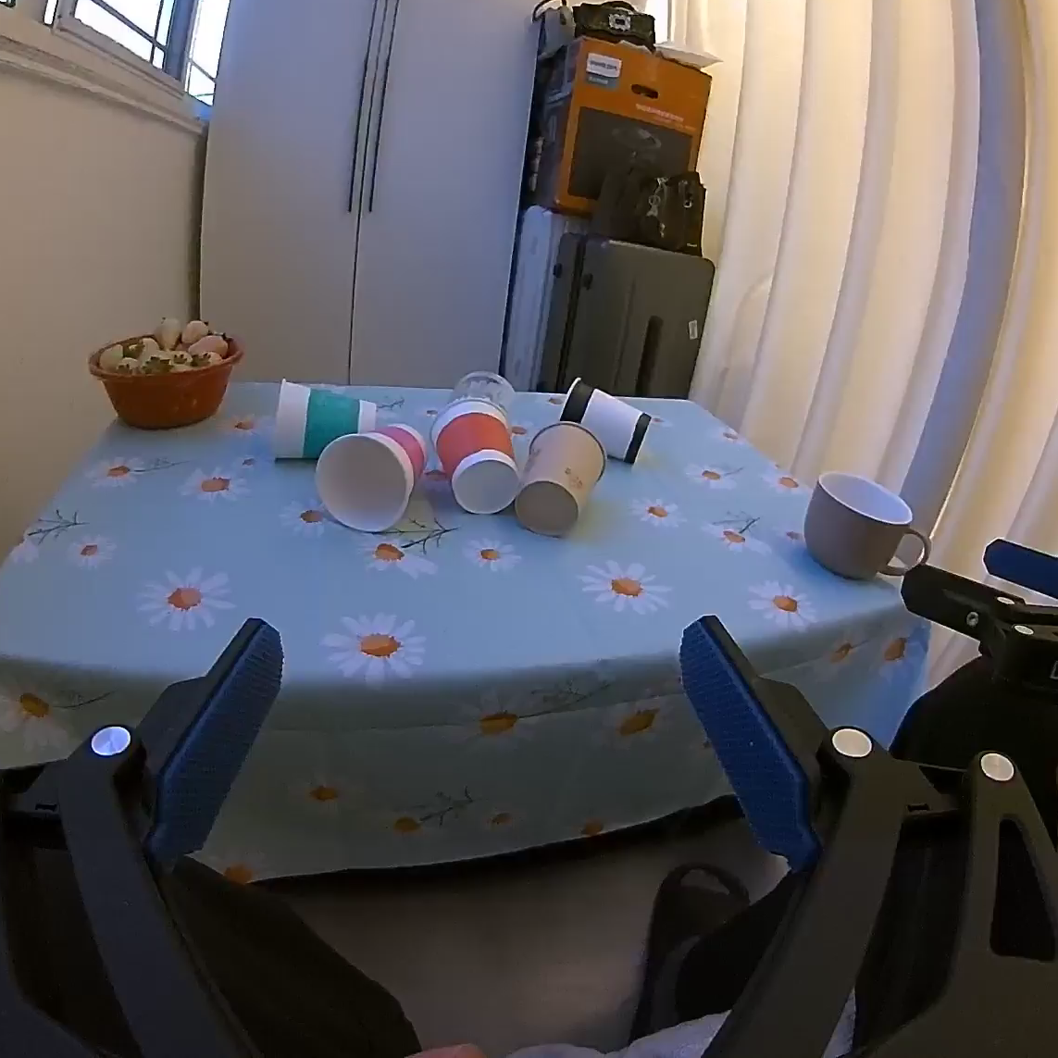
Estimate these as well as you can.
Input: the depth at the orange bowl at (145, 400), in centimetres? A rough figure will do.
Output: Estimated at 51cm.
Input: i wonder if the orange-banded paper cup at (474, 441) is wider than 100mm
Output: no
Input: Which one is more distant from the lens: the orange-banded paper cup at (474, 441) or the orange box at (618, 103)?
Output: Farther: the orange box
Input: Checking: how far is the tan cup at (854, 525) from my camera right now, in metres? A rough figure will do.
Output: Maybe 0.40m.
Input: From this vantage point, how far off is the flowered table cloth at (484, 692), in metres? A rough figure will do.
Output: That's 0.31m.
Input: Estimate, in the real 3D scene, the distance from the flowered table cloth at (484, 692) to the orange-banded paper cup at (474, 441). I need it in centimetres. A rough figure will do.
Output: I get 22cm.
